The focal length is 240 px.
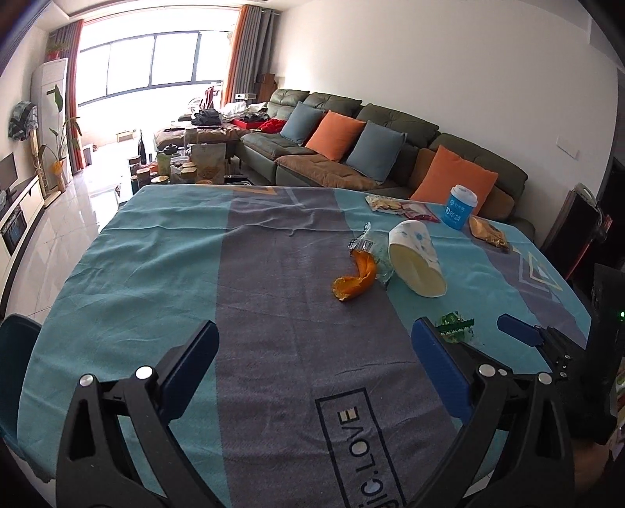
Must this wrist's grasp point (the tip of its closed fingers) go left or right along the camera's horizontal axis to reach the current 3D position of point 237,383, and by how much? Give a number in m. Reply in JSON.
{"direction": "left", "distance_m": 0.054}

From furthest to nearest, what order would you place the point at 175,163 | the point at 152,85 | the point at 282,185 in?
the point at 152,85
the point at 282,185
the point at 175,163

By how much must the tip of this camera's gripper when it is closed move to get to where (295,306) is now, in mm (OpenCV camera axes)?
(-17, 14, 83)

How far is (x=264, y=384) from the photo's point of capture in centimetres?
14.9

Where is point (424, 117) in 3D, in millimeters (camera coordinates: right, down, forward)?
(876, -1078, 1562)

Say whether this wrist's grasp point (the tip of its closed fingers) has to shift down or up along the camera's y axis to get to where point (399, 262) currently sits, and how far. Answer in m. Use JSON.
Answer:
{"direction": "up", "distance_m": 0.024}

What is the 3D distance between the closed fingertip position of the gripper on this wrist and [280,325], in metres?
0.07

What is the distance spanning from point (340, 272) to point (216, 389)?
0.17m

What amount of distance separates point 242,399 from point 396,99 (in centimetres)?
224.7

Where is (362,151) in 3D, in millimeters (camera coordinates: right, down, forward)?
(341, -725, 1591)

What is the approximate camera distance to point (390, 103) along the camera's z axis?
5.752 feet

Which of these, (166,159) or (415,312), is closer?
(415,312)

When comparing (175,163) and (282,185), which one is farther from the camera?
(282,185)

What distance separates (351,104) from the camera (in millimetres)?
1888

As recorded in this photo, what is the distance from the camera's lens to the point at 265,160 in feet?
6.01

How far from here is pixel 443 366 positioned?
0.243 feet

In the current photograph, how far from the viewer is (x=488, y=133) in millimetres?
1201

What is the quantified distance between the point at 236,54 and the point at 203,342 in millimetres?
3999

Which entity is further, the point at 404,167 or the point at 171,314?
the point at 404,167

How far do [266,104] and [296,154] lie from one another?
160.9cm

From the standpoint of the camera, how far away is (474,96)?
1.17 meters

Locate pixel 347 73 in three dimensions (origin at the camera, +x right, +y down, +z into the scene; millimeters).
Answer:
(342, -1867, 1985)

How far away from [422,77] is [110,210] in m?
2.84

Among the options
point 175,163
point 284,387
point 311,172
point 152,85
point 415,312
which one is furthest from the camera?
point 152,85

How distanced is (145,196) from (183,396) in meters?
0.37

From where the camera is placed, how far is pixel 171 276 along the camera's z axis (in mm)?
205

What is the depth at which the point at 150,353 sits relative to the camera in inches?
5.54
